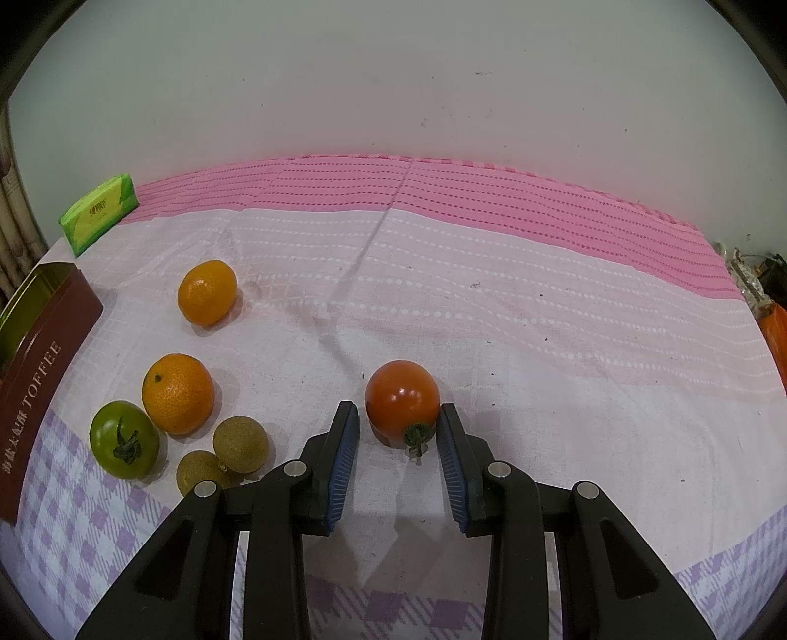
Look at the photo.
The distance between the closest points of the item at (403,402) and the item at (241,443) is 41 millimetres.
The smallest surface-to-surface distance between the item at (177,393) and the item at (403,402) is 73 millimetres.
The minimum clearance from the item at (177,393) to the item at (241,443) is 19 millimetres.
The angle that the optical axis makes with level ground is 48 degrees.
